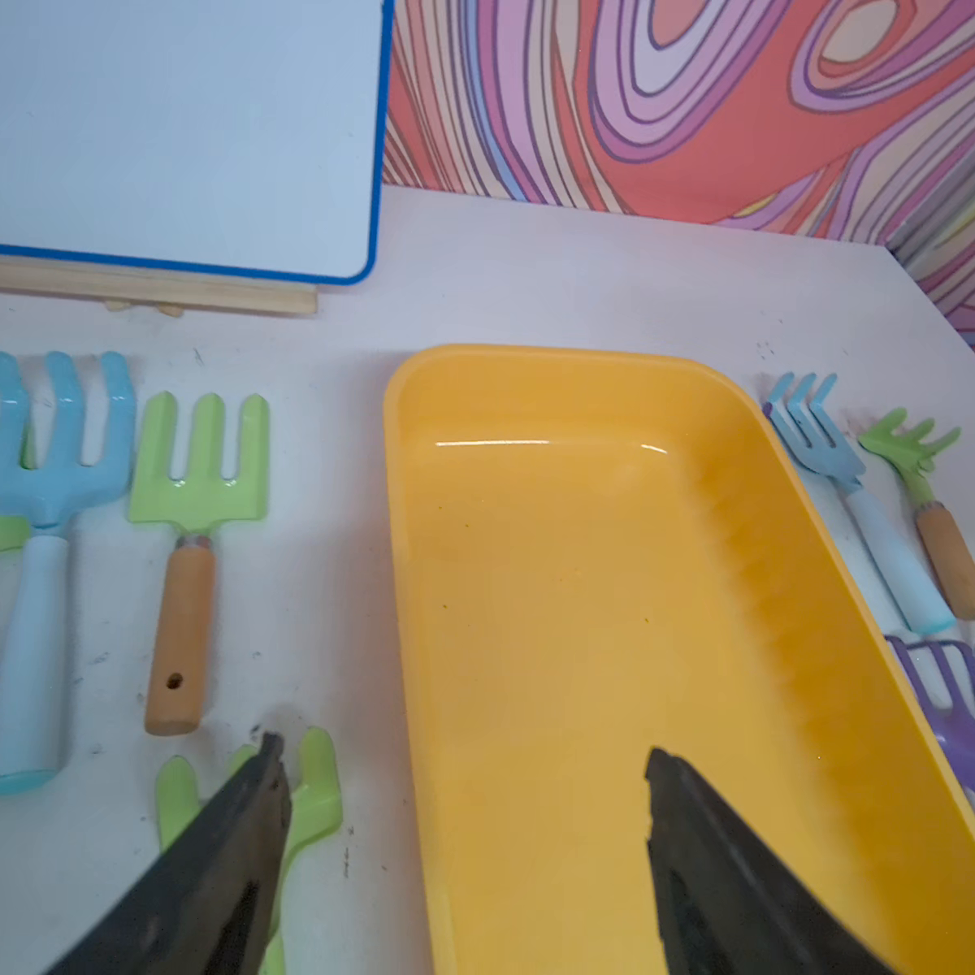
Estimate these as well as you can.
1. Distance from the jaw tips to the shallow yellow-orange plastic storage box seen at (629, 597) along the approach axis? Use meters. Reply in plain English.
Roughly 0.209m.
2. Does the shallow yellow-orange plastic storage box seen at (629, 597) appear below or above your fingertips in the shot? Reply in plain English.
In the shot, the shallow yellow-orange plastic storage box seen at (629, 597) is above the fingertips.
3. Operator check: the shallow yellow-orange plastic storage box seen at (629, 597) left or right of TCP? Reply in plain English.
Right, that's it.
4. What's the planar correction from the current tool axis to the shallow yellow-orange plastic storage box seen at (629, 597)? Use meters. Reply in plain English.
Go 0.105m right and 0.126m down.
